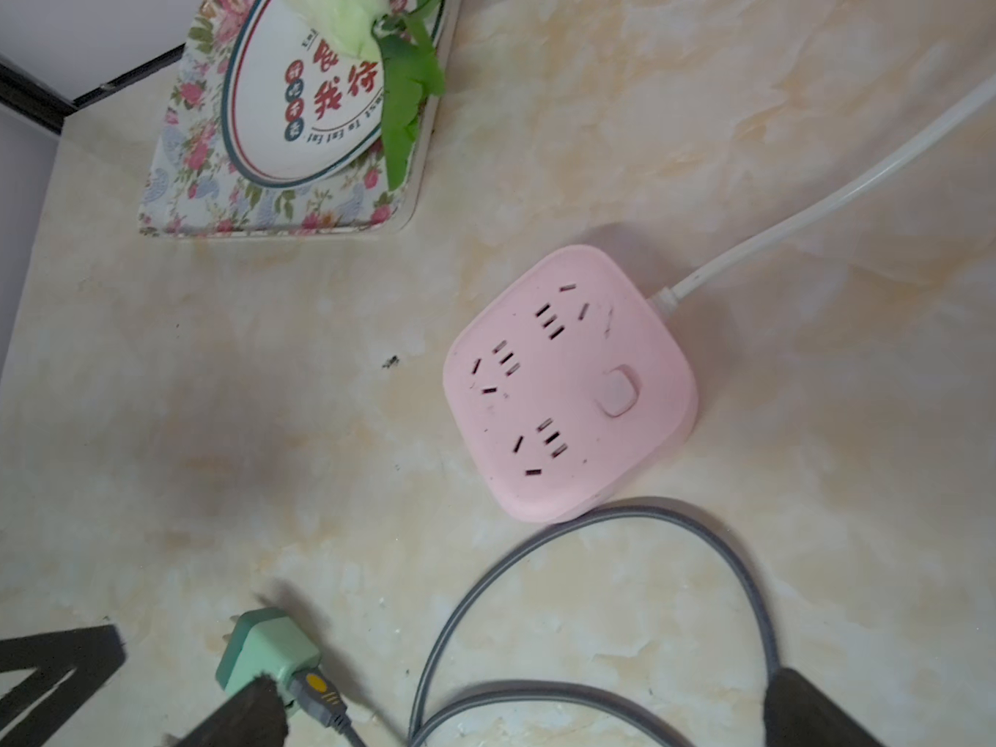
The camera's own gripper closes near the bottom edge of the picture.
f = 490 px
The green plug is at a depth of 26.1 centimeters.
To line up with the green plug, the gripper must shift left.
